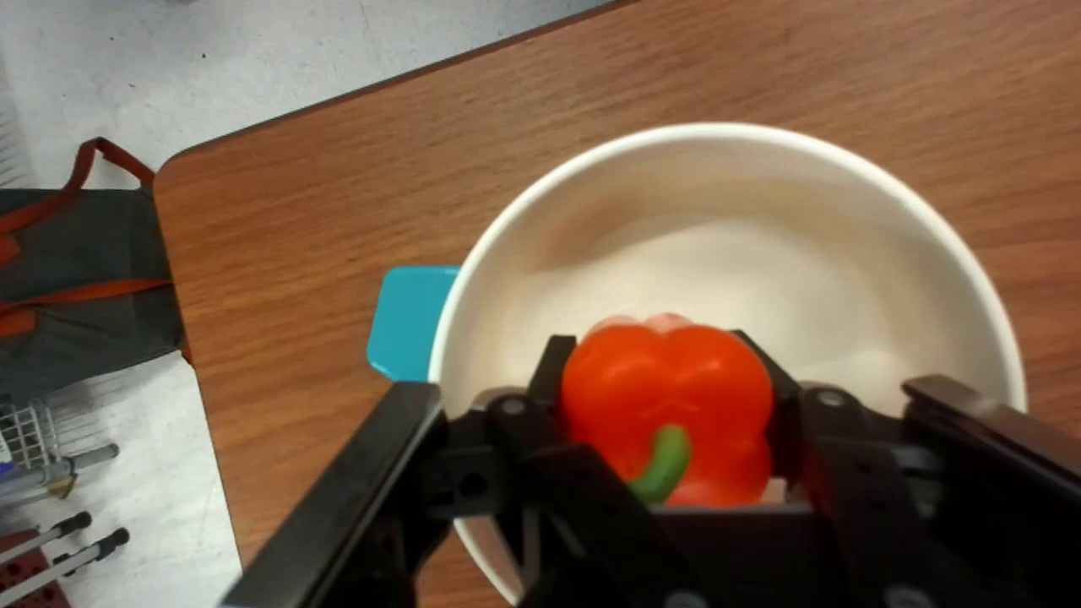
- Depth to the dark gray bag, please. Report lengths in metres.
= 0.915
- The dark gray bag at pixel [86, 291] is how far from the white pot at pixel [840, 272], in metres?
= 1.060
